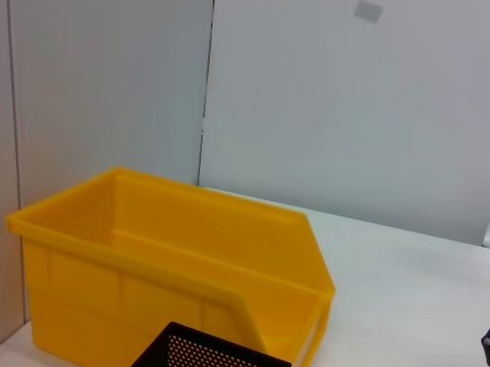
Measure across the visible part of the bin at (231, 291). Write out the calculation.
Actual span ≈ 24.2 cm
Opposite edges: (22, 249), (325, 326)
Span in pixels = √((325 − 22)² + (326 − 249)²) = 313 px
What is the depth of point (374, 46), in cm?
68.0
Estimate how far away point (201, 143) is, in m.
0.80
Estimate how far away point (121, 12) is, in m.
0.51
